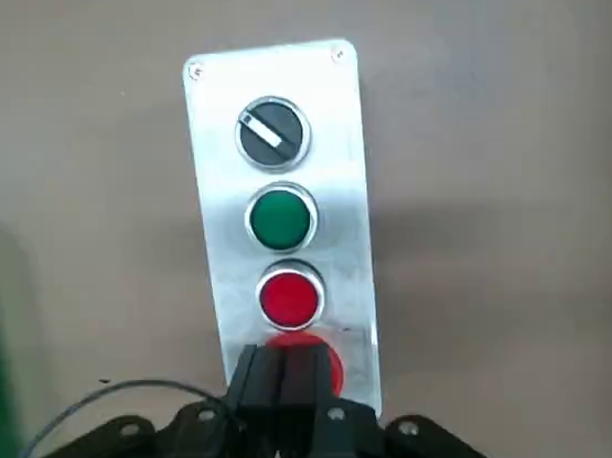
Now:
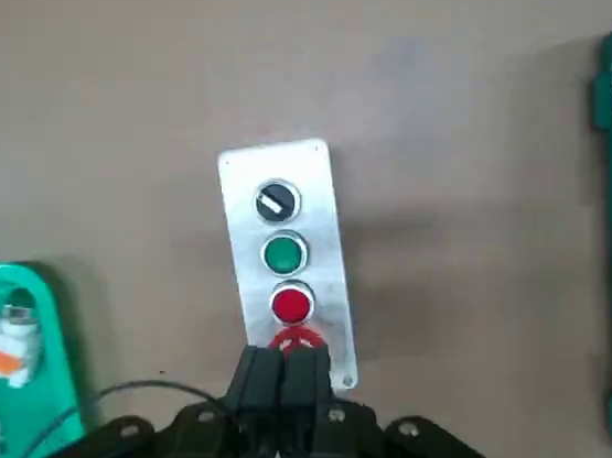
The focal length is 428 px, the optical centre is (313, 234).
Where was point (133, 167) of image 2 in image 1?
[73, 98]
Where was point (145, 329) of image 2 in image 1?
[84, 325]
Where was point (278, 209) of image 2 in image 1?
[275, 142]
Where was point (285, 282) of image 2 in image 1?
[281, 262]
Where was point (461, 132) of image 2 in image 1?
[537, 65]
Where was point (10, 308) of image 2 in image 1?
out of view
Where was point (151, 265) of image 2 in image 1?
[95, 237]
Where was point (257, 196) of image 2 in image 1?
[242, 119]
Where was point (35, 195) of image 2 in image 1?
out of view
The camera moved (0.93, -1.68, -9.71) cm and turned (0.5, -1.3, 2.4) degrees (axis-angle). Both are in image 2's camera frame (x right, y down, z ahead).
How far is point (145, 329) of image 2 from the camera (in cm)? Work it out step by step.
Same point in image 1: (84, 325)
Lens distortion: small
With the camera's turn undone = (84, 325) rotated by (-0.5, 1.3, -2.4) degrees = (100, 337)
Disparity in x = 100 − 145 = -45 px
Pixels from centre = 100 − 313 = -213 px
Depth = (focal length × move right − pixels from centre × move ahead) / disparity = (428 × 0.93 − (-213) × (-9.71)) / (-45) = (398.04 − 2068.23) / (-45) = -1670.19 / (-45) = 37.1 cm
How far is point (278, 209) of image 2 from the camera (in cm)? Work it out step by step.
Same point in image 1: (275, 142)
Lens distortion: small
With the camera's turn undone = (275, 142) rotated by (-0.5, 1.3, -2.4) degrees = (281, 148)
Disparity in y = 148 − 209 = -61 px
Pixels from centre = 148 − 234 = -86 px
Depth = (focal length × move down − pixels from centre × move ahead) / disparity = (428 × (-1.68) − (-86) × (-9.71)) / (-61) = (-719.04 − 835.06) / (-61) = -1554.1 / (-61) = 25.5 cm
